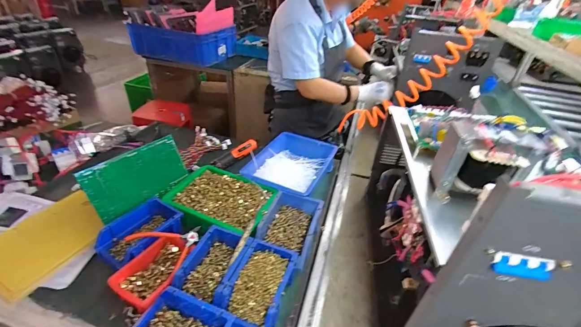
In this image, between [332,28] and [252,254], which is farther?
[332,28]

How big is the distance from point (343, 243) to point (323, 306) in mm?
186

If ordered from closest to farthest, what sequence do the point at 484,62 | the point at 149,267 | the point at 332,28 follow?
the point at 149,267
the point at 484,62
the point at 332,28

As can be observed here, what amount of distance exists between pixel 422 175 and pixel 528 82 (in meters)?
1.99

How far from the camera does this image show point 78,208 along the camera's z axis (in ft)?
2.40

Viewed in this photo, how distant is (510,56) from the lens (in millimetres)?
2162

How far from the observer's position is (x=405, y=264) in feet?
2.07

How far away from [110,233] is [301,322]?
44.9 cm

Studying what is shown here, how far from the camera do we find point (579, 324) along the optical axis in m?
0.32

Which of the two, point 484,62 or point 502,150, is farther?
point 484,62

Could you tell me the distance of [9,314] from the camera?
514 millimetres

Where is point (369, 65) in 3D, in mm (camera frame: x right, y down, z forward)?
(330, -409, 1192)

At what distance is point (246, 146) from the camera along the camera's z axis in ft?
3.24

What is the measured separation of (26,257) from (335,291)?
70.8 centimetres

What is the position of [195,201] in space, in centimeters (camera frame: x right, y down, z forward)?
(-24.2, 9.7, 72.6)

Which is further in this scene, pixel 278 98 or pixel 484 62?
pixel 278 98

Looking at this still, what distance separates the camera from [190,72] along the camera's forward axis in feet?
7.12

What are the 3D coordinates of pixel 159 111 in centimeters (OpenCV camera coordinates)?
(-90.5, -36.1, 196.3)

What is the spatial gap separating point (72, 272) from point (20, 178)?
51.8 cm

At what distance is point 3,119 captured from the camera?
1071mm

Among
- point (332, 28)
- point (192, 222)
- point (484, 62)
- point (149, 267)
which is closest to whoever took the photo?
point (149, 267)

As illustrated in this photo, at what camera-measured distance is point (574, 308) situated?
1.025 feet

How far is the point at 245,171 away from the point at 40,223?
513 millimetres
